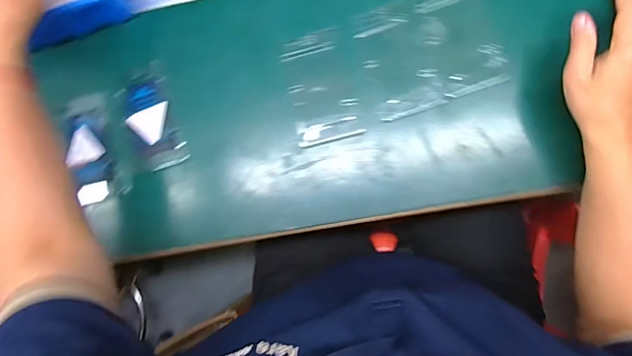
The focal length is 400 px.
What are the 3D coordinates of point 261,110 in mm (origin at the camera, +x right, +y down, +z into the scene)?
(-64, -80, 478)

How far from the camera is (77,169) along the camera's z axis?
49.0cm

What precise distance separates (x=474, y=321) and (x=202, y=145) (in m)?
0.348

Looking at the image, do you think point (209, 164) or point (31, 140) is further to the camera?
point (209, 164)

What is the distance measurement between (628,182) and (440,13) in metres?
0.258

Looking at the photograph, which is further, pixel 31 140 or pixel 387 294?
pixel 31 140

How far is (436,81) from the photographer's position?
454mm

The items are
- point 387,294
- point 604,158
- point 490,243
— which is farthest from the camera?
point 490,243

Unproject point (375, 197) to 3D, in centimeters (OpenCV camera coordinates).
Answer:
(6.9, 2.2, 46.1)

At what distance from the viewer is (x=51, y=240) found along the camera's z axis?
36.6 centimetres

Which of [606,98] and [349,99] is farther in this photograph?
[349,99]

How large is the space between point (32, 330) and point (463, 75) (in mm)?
462

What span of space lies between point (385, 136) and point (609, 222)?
0.233m

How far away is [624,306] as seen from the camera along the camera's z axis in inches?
14.33

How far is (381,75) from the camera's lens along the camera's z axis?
46.0cm

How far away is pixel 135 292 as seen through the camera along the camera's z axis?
1.157m

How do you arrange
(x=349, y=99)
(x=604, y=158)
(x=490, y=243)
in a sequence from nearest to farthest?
1. (x=604, y=158)
2. (x=349, y=99)
3. (x=490, y=243)

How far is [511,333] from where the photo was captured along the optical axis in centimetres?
27.6

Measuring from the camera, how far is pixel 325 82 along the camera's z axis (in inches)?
18.43

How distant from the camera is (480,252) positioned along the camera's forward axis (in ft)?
1.872

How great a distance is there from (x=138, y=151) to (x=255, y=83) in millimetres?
161

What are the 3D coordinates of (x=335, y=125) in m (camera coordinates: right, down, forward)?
(0.023, -0.061, 0.468)
